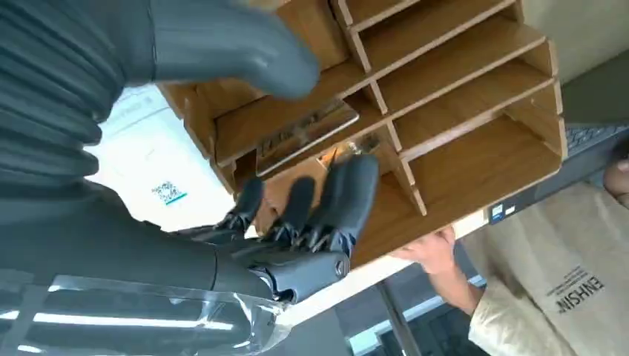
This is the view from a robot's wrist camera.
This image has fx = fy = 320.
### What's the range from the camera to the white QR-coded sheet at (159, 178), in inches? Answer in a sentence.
From where the picture was taken, the white QR-coded sheet at (159, 178) is about 9.8 inches away.

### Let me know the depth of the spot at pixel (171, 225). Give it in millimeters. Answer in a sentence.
Relative to the camera, the spot at pixel (171, 225) sits at a depth of 303 millimeters.

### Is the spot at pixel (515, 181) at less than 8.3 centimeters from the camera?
no

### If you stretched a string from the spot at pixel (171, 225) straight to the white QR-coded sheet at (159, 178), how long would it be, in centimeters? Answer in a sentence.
The actual distance between the spot at pixel (171, 225) and the white QR-coded sheet at (159, 178) is close to 7.0 centimeters.

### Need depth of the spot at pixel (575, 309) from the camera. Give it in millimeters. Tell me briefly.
The depth of the spot at pixel (575, 309) is 607 millimeters.

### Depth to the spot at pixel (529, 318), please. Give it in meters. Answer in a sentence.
Measured from the camera, the spot at pixel (529, 318) is 0.626 meters away.

